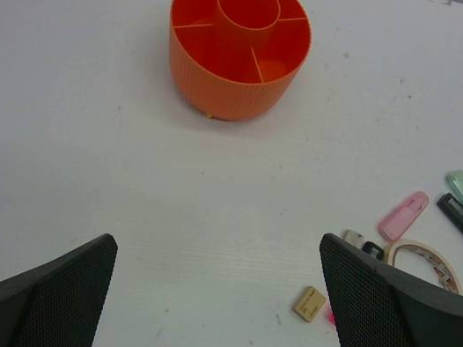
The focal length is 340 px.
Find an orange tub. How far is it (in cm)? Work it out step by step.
Location: (241, 38)
Edge pixels: (170, 52), (307, 52)
Span in pixels = 307 − 170 = 137 px
Actual span ≈ 14.3 cm
Depth = focal length × actual span ÷ span in pixels = 340 × 14.3 ÷ 137 = 35.5 cm
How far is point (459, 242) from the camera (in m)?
0.438
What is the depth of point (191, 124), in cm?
41.0
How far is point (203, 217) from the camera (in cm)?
38.2
